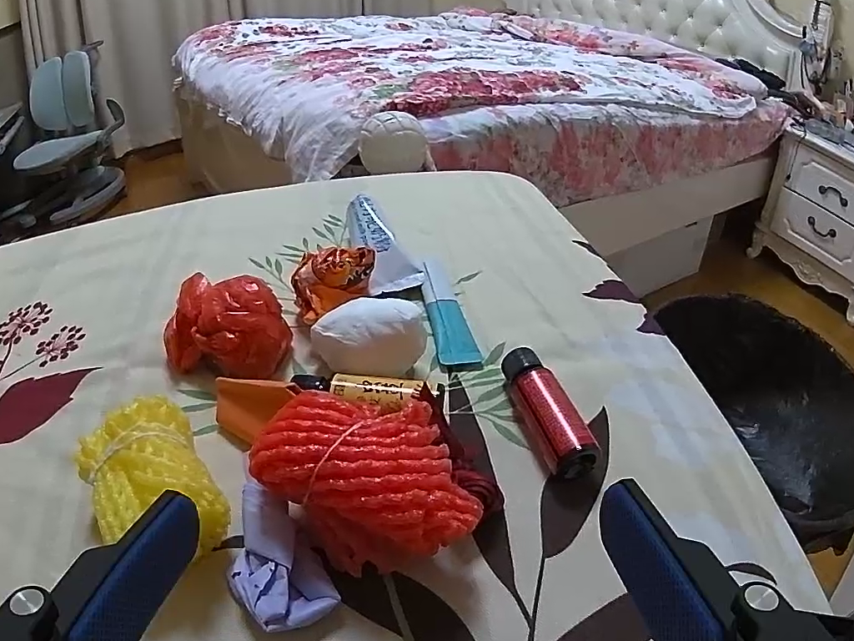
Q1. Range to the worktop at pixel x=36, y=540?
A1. about 18.4 cm

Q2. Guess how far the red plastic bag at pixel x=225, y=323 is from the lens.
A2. about 24.6 cm

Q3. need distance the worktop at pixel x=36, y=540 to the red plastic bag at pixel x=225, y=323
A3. about 14.5 cm

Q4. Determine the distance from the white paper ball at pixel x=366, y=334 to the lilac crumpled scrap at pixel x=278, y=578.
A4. about 12.1 cm

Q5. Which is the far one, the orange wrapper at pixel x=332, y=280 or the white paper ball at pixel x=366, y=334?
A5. the orange wrapper

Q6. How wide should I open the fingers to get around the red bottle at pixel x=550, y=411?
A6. about 2.6 cm

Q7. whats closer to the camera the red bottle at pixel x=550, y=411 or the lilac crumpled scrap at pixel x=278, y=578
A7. the lilac crumpled scrap

